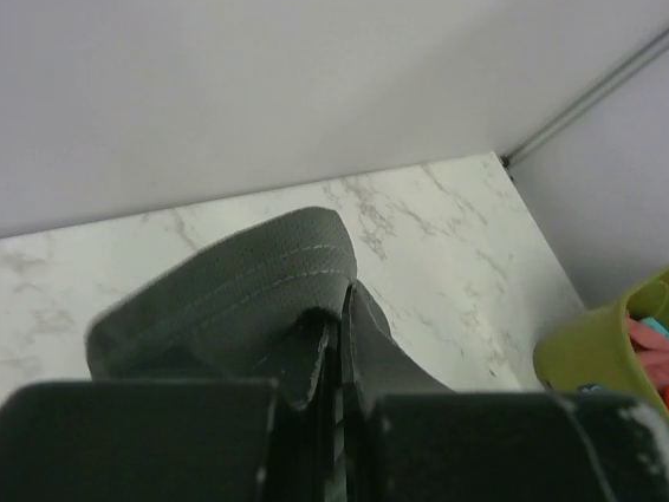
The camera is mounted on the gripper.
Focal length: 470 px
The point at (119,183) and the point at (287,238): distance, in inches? 15.8 in
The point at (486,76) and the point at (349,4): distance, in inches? 10.9 in
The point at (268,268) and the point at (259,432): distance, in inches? 3.7 in
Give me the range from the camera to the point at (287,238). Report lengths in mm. 122 mm
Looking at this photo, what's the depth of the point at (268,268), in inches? 4.9 in
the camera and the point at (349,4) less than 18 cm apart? no
